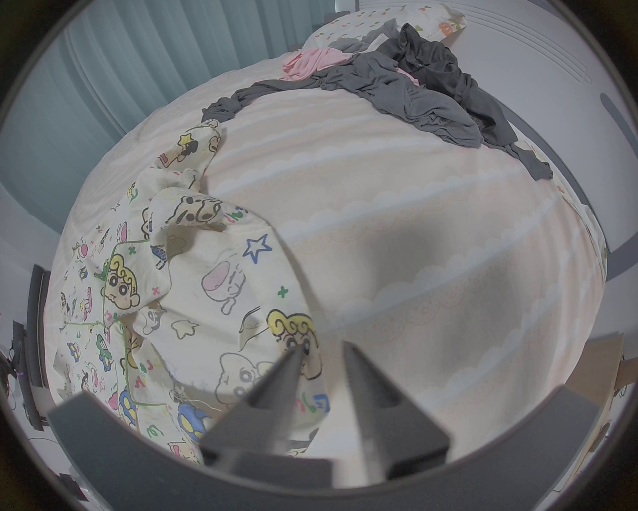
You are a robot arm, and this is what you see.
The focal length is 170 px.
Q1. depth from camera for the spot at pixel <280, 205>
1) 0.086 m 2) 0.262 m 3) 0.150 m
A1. 3

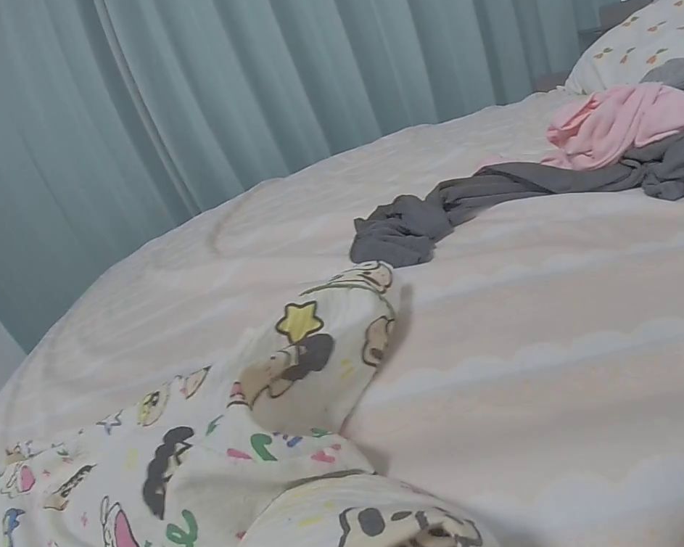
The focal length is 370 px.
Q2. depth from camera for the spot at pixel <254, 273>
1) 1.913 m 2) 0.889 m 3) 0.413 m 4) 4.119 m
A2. 3

